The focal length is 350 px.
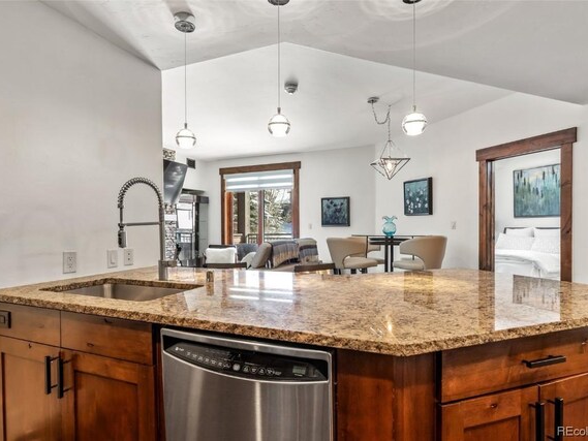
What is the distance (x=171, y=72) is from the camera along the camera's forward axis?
3.36 meters

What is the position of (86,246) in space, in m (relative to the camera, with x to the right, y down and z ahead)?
(-1.19, 0.15, 2.03)

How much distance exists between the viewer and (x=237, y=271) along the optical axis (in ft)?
7.09

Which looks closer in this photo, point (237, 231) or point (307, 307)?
point (307, 307)

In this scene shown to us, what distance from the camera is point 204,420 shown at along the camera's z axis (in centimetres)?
110

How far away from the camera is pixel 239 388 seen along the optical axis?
40.6 inches

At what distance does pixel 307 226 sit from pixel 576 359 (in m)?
6.17

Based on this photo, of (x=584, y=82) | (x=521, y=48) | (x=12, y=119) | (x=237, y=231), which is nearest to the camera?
(x=12, y=119)

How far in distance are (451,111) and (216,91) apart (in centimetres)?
305

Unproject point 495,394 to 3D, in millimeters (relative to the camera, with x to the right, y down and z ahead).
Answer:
(559, 482, 987)

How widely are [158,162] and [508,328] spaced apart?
2.32 meters

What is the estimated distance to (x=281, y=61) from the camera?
3119 mm

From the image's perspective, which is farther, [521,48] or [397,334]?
[521,48]

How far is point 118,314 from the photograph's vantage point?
1.23m

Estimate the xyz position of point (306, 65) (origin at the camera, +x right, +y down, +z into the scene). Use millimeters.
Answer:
(112, -1401, 3210)

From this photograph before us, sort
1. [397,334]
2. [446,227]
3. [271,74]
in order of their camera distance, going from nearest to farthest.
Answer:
[397,334], [271,74], [446,227]

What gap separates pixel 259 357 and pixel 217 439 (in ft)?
1.00

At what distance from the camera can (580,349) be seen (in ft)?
3.61

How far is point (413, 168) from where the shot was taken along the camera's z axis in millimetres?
5806

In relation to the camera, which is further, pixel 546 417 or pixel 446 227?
pixel 446 227

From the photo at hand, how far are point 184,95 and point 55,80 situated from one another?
2207mm

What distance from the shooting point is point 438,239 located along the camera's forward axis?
4434 mm

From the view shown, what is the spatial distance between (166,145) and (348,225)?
3.68 metres
